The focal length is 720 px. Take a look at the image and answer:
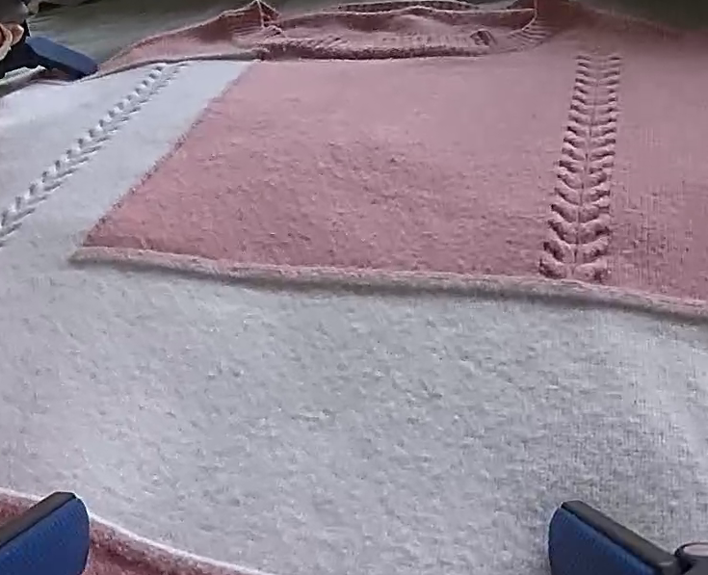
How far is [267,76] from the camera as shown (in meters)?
0.369

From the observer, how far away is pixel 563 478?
6.29 inches

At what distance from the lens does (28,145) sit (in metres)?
0.353

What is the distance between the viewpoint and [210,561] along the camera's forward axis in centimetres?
15.4

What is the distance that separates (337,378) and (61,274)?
119 millimetres

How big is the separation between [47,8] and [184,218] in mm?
535

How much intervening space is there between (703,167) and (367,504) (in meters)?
0.184

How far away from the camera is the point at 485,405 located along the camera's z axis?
7.07 inches

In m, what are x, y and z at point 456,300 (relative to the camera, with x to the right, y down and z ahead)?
(0.030, 0.004, 0.211)

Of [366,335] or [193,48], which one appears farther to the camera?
[193,48]

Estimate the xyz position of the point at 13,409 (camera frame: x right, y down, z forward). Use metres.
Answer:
(-0.103, 0.036, 0.197)

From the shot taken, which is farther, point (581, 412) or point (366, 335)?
point (366, 335)

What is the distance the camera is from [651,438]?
163 mm

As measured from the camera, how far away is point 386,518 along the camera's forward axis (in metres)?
0.158

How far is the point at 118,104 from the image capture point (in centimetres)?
37.7

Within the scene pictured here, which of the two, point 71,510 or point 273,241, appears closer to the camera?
point 71,510

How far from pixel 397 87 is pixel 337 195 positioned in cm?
10.2
